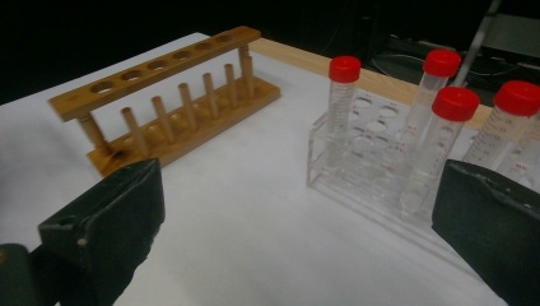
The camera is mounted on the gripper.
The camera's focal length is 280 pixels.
Which way the red cap at (x=344, y=73) moves to reach the wooden rack at (x=182, y=128), left or right in the image: left.
Along the camera's depth axis, the wooden rack at (x=182, y=128) relative to the red cap at (x=344, y=73) is farther.
Considering only the image's vertical axis, the way the wooden rack at (x=182, y=128) lies from the red cap at (x=344, y=73) is down.
